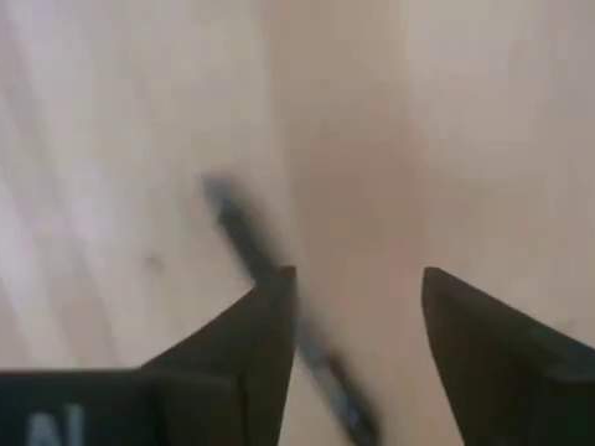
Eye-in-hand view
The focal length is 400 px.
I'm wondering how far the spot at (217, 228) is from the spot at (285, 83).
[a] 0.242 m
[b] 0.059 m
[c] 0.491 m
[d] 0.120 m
b

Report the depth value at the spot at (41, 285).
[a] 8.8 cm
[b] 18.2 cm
b

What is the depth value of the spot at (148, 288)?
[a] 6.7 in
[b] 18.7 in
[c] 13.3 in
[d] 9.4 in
a

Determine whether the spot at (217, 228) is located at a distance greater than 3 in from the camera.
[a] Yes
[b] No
a

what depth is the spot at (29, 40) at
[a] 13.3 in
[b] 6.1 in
b

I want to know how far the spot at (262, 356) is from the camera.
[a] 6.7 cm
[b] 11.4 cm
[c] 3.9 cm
a

